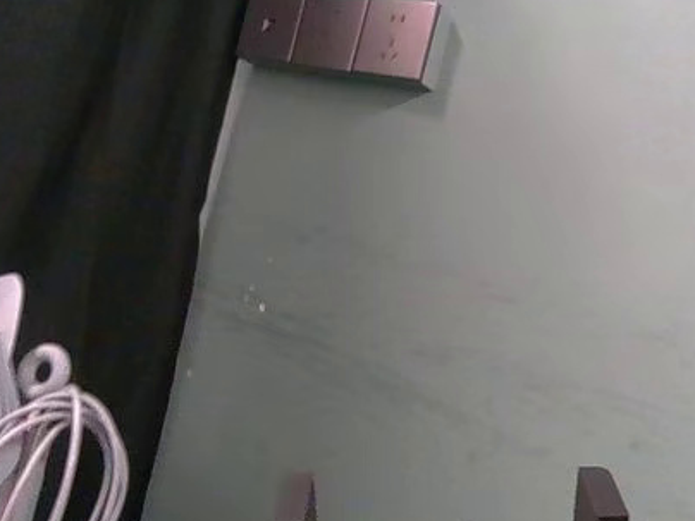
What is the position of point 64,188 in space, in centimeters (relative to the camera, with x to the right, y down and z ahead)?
(-31.9, -8.2, 79.0)

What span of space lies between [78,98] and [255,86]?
207 mm

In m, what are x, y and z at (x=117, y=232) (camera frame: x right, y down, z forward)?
(-0.271, -0.033, 0.826)

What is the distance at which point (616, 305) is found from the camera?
0.62 meters

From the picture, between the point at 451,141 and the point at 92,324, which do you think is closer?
the point at 451,141

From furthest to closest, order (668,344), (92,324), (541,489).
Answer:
1. (92,324)
2. (541,489)
3. (668,344)

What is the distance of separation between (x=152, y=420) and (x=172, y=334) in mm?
109

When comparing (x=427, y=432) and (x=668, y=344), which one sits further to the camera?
(x=427, y=432)

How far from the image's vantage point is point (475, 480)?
682 mm

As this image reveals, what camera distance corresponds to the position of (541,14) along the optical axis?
26.54 inches

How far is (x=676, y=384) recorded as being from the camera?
0.59 metres

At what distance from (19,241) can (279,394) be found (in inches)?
13.26

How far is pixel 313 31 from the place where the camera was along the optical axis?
30.31 inches

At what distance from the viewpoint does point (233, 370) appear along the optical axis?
849 mm

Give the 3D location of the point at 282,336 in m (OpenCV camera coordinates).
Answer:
(-0.075, 0.089, 0.815)

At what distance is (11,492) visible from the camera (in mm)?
225

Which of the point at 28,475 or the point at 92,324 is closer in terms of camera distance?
the point at 28,475

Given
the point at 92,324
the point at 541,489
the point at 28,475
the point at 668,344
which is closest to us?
the point at 28,475

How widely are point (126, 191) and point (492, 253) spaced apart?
43.7 cm

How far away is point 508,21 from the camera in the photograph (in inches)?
27.26

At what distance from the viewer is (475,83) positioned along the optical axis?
0.71 meters

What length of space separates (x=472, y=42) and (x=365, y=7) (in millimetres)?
123

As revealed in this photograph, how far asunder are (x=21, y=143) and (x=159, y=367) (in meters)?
0.30
